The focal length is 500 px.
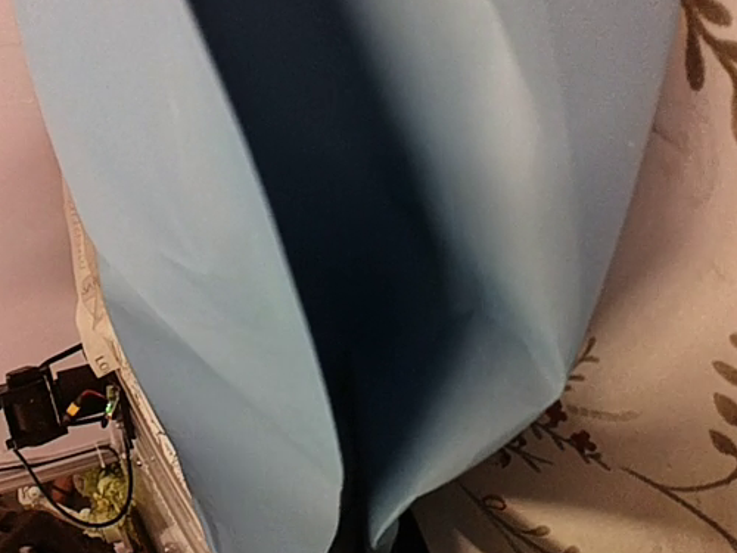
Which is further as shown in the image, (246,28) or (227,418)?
(227,418)

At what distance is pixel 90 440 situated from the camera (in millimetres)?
768

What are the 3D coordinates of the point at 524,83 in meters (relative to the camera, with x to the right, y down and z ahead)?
(0.019, -0.024, 0.058)

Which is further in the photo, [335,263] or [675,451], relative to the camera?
[335,263]

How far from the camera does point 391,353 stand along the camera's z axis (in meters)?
0.087

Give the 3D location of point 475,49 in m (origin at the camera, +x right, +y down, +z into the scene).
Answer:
(0.014, -0.029, 0.060)

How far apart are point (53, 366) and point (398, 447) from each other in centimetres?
58.9

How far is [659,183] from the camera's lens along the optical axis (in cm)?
5.4

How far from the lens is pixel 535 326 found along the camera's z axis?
2.72 inches

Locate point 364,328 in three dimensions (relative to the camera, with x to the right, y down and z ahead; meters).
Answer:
(-0.001, 0.009, 0.091)

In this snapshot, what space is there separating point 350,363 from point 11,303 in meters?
0.757

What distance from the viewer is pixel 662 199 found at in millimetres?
54

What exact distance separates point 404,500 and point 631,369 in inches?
1.67

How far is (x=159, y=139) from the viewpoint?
0.112 metres

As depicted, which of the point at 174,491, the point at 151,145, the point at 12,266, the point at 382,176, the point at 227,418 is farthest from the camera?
the point at 12,266

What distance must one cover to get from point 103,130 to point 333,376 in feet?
0.329

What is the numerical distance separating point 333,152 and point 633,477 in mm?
70

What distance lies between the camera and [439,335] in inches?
3.13

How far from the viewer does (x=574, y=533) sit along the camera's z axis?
73 millimetres

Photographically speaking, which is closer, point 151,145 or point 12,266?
point 151,145

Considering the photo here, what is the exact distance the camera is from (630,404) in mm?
62

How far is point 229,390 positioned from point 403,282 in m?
0.072

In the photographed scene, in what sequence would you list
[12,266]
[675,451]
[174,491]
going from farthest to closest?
[12,266] → [174,491] → [675,451]
